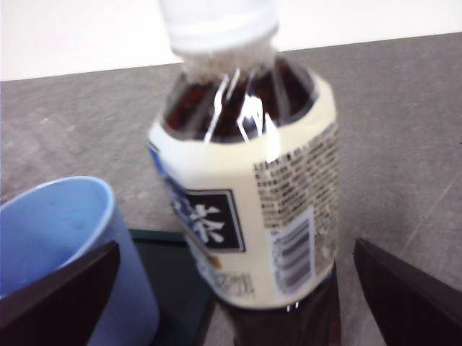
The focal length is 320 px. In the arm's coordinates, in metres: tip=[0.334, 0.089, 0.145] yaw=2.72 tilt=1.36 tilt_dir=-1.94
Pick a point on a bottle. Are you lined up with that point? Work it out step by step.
Bottle: pixel (249, 181)
Where the gripper would land if lowered straight down: (239, 249)
Offset right in the picture ≈ 0.014 m
Offset up in the picture ≈ -0.026 m (measured in the arm's xy plane; from this camera angle, the point appears above the landing spot)
Picture right, in the arm's axes = (cos(yaw), sin(yaw)) = (cos(2.72), sin(2.72)) = (-0.912, 0.409)
Picture up, in the arm's axes = (-sin(yaw), cos(yaw)) = (-0.409, -0.912)
Move = offset right × picture right + offset up × picture up = 0.014 × (-0.912, 0.409) + (-0.026) × (-0.409, -0.912) = (-0.002, 0.029) m
New position = tip + move = (0.334, 0.089) + (-0.002, 0.029) = (0.332, 0.118) m
Length of the move = √((-0.002)² + 0.029²) = 0.029 m
Lined up (within 0.02 m)? 0.029 ≥ 0.02, so no
